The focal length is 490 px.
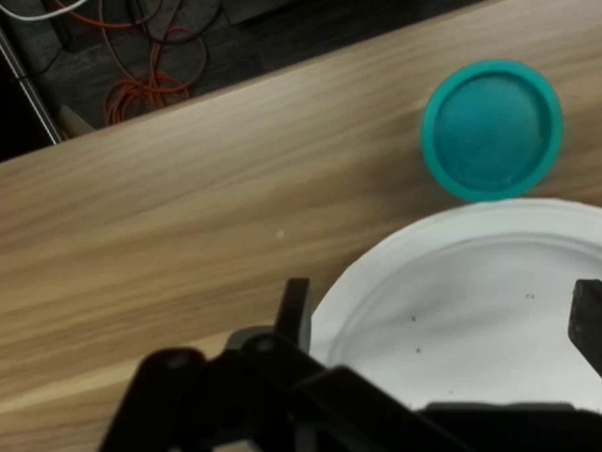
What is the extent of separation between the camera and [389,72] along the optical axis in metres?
0.223

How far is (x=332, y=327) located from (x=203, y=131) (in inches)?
4.51

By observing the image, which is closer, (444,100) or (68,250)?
(444,100)

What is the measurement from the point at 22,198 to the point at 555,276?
27.3 cm

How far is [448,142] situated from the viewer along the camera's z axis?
17.7 cm

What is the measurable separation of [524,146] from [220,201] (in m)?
0.146

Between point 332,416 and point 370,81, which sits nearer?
point 332,416

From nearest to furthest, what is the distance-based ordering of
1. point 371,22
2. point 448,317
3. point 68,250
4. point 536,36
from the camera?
point 536,36
point 448,317
point 68,250
point 371,22

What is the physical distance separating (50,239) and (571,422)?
258 millimetres

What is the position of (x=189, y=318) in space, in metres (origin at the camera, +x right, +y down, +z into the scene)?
(-0.059, 0.050, 0.270)

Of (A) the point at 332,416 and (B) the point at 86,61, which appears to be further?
(B) the point at 86,61

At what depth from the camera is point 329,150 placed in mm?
236

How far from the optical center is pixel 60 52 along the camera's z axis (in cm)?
136.4

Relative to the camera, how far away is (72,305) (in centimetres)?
27.8

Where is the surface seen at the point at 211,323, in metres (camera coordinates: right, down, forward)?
(-0.048, 0.052, 0.269)

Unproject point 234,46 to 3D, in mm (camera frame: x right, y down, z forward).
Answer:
(-169, -464, 1287)

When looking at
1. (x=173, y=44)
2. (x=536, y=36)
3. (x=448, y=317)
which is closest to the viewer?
(x=536, y=36)

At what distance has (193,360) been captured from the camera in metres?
0.110

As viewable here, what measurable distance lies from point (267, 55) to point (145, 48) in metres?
0.321

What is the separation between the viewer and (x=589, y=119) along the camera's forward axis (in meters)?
0.214

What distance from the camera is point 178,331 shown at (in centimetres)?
27.3

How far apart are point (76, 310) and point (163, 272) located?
0.055 metres

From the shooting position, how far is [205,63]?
1.310 metres
